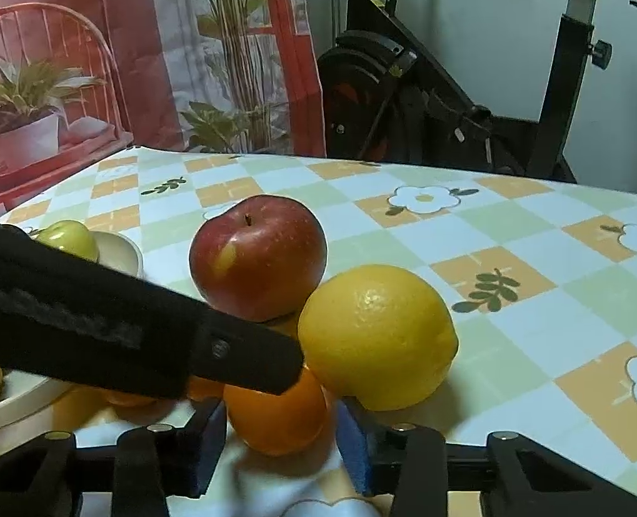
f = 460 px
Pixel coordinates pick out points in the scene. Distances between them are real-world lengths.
distance from the point at <254, 55> to the point at <294, 240> is roughly 38 in
The 3D distance between the point at <410, 143> and the point at <179, 189> comes to 32 in.
From where the picture was taken, the point at <410, 143> is about 45 in away.
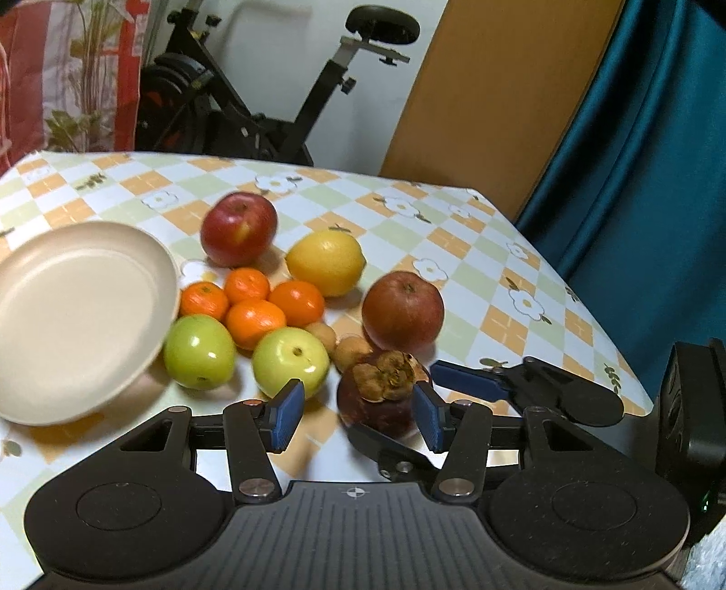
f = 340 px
distance from the point at <555, 378> to the point at <141, 491> is roughly 9 in
The 3D distance between the point at <392, 416> and the point at <388, 130> comes to 48 in.
From where the picture was taken, the point at <141, 491> is about 2 in away.
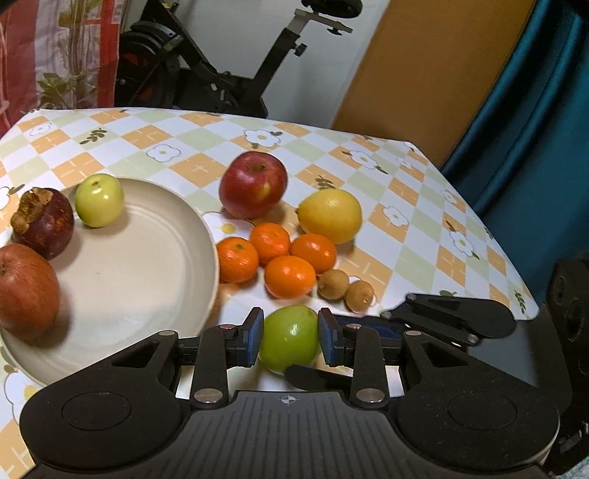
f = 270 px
distance from the point at <271, 27> to the point at <228, 222> is roughly 45 in
The 3D distance between the point at <488, 251> and the point at <329, 277> comes to 15 in.
From where the picture was taken, the point at <470, 105> is about 20 in away.
